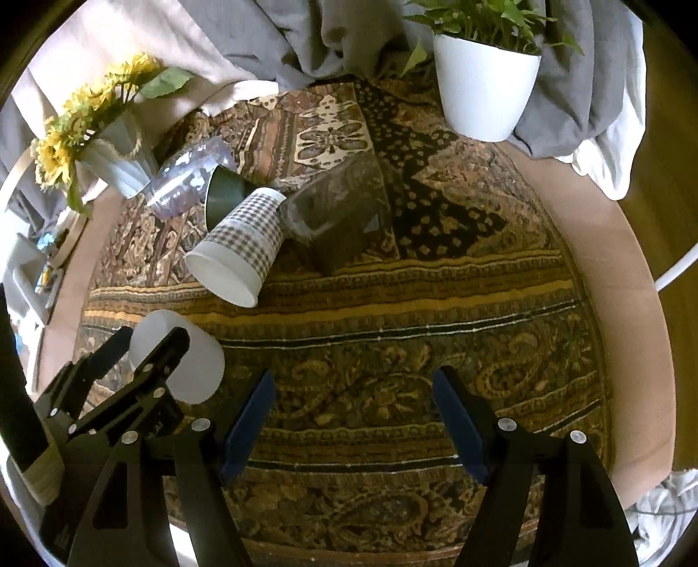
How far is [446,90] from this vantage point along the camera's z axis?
25.5cm

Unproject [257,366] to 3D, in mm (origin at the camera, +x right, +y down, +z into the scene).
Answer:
(-76, 54, 205)

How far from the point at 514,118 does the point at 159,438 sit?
446 millimetres

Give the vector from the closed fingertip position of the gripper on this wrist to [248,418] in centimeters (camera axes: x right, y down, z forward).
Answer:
(-3.7, 0.5, -4.7)

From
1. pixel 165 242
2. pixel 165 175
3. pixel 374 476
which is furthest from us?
pixel 165 242

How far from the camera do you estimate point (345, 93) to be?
0.376 metres

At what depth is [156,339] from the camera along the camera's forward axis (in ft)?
0.516

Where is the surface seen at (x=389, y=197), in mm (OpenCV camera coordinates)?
(39, -105, 261)

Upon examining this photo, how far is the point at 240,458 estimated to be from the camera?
70 millimetres

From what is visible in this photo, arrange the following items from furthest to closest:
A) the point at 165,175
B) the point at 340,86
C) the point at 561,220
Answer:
the point at 340,86, the point at 165,175, the point at 561,220

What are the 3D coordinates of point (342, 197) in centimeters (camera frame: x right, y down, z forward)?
(-0.7, -7.6, 19.2)

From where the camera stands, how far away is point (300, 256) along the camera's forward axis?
0.230 meters

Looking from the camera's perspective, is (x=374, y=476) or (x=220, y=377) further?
(x=220, y=377)

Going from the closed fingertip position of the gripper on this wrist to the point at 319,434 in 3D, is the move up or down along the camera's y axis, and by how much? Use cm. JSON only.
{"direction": "down", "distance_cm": 6.1}

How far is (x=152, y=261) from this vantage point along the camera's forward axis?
27.8cm

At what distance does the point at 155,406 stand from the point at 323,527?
149 mm

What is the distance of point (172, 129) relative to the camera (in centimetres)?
38.4

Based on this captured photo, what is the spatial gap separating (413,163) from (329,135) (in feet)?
0.439

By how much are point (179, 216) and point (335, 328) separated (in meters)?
0.280

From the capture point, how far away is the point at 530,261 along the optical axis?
0.211 meters

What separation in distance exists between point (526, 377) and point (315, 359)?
0.168 m

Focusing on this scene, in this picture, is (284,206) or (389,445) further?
(284,206)

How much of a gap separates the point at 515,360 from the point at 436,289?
0.088 m

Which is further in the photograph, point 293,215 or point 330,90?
point 330,90

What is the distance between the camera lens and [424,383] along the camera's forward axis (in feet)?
0.605

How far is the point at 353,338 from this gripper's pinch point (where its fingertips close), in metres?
0.076

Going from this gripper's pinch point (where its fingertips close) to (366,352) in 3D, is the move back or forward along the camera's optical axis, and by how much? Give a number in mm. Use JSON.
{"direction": "forward", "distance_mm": 70}
